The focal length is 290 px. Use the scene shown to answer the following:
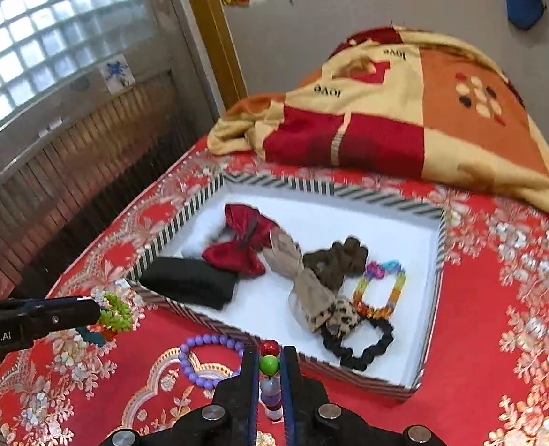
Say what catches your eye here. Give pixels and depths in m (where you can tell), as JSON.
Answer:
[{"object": "folded blanket", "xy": [401, 109], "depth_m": 0.449}, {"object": "striped box", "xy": [429, 315], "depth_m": 0.227}, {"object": "black cloth", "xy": [195, 282], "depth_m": 0.299}, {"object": "purple bead bracelet", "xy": [209, 357]}]

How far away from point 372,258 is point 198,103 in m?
0.717

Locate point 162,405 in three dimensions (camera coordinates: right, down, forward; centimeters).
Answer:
(-10.8, 17.0, 22.1)

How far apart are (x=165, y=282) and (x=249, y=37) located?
2.625 ft

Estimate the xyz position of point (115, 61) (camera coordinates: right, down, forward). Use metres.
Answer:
(-0.353, -0.399, 0.524)

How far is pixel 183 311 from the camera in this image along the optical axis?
273mm

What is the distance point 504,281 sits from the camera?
0.255 m

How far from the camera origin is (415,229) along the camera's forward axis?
0.336 metres

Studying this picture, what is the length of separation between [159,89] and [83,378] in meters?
0.681

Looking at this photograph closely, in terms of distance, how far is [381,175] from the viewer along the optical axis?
43.9 centimetres

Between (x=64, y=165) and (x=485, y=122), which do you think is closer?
(x=485, y=122)

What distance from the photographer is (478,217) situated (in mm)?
338

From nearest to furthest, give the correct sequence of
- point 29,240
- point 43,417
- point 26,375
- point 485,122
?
point 43,417, point 26,375, point 485,122, point 29,240

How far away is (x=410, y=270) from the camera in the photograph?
0.291 meters

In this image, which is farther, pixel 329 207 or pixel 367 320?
pixel 329 207

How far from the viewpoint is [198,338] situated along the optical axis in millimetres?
264

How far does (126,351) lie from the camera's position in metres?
0.275

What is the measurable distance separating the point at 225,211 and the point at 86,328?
0.730 ft
